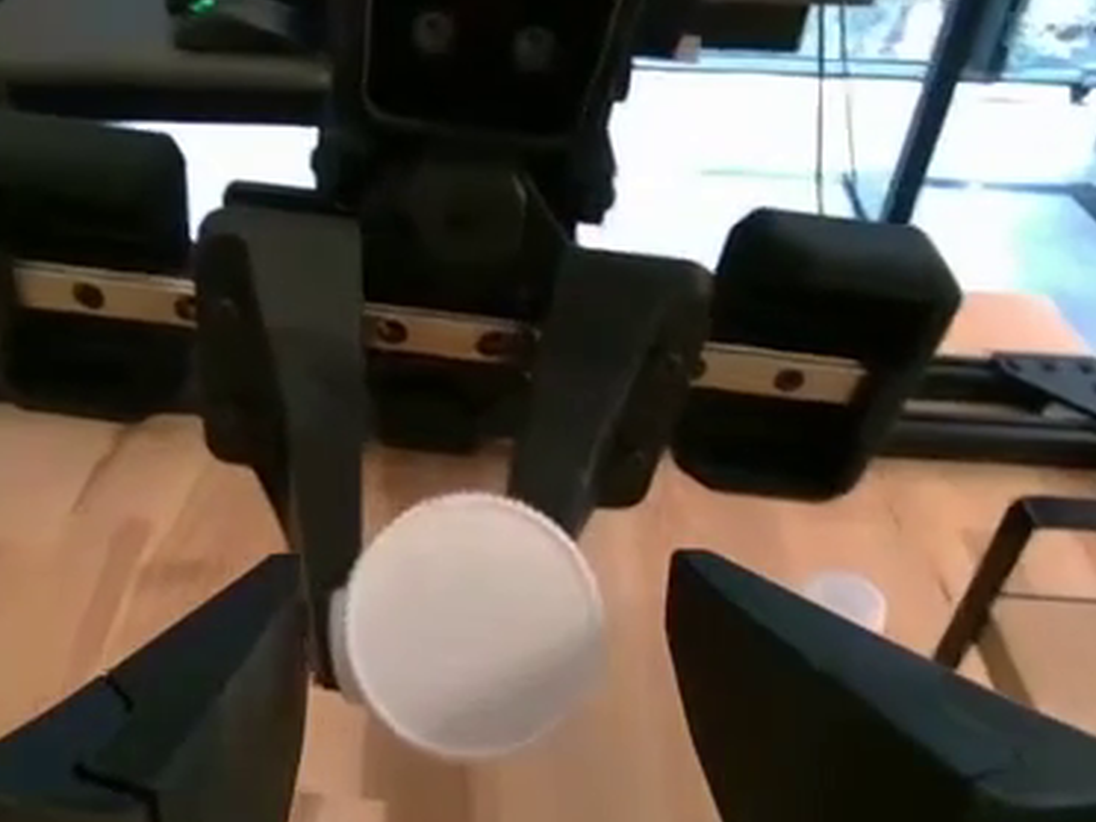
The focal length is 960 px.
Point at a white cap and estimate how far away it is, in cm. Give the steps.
Pixel: (469, 605)
Edge pixels: (385, 724), (556, 529)
Apparent size = √((556 − 385)² + (724 − 529)²) = 259 px
Physical size ≈ 2.8 cm
Depth = focal length × physical size ÷ apparent size = 960 × 2.8 ÷ 259 = 10.4 cm
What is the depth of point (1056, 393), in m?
0.51
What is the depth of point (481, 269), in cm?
18.3
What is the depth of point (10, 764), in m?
0.06
